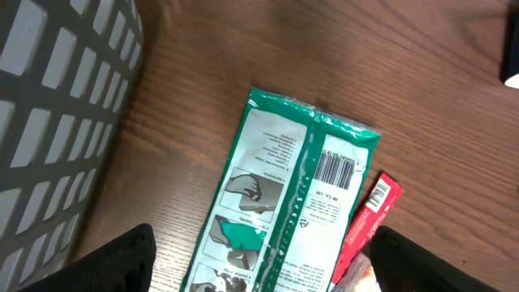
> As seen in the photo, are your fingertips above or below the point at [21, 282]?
Above
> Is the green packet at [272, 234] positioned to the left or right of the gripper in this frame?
Right
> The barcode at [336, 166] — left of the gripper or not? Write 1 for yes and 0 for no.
0
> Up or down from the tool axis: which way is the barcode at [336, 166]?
Down
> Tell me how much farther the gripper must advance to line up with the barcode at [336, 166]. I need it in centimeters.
Approx. 15.3 cm
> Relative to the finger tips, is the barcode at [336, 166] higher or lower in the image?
Higher
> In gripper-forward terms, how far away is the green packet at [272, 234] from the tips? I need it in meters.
Approx. 0.116 m
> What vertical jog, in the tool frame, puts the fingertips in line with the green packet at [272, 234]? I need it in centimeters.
11.1 cm down
